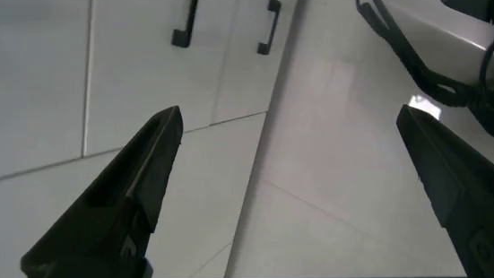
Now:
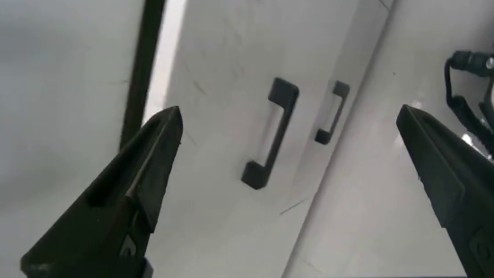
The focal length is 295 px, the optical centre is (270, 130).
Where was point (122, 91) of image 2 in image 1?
out of view
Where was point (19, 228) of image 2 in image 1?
[39, 52]
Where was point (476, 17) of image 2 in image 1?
out of view
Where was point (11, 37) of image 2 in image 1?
out of view
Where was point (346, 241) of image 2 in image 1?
[307, 156]
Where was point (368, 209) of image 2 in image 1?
[321, 124]
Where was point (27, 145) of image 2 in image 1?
out of view
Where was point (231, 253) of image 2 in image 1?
[202, 140]
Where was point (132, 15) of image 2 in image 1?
out of view
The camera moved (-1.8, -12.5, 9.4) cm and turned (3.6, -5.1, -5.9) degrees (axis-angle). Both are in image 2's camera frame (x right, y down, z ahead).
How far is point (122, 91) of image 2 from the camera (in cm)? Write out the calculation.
Same point in image 1: out of view, so can't triangulate
Depth by eye ≈ 18.5 cm
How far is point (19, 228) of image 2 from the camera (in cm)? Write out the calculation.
Same point in image 1: (39, 52)
Lens distortion: small
Corrected for the turn = (39, 52) rotated by (-3.6, 5.1, 5.9) degrees = (89, 55)
Parallax in y = 55 - 228 = -173 px
Pixels from centre = 55 - 130 = -75 px
Depth = (focal length · move down - pixels from centre · move ahead) / parallax = (295 · (-12.5) - (-75) · 9.4) / (-173) = (-3687.5 - (-705)) / (-173) = -2982.5 / (-173) = 17.2 cm
